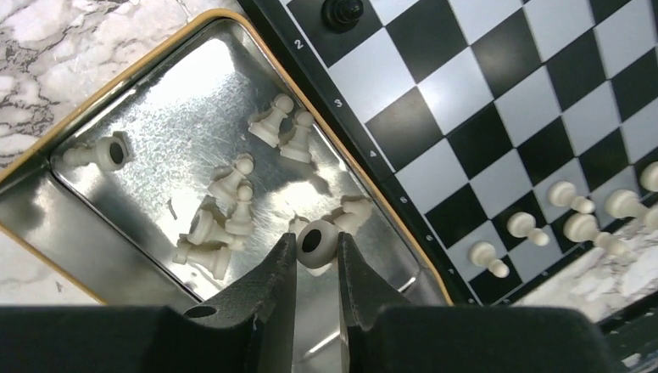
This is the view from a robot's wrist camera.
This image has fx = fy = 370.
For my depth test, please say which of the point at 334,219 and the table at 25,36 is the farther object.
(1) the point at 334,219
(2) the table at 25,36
1
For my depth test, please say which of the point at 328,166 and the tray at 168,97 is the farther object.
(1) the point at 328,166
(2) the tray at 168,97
1
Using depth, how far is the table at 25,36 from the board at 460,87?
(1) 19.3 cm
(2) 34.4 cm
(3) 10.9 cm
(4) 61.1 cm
1
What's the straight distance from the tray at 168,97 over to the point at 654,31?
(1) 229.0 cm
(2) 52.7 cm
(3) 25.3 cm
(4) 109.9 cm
3
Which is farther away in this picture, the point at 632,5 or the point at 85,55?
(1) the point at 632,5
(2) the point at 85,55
1
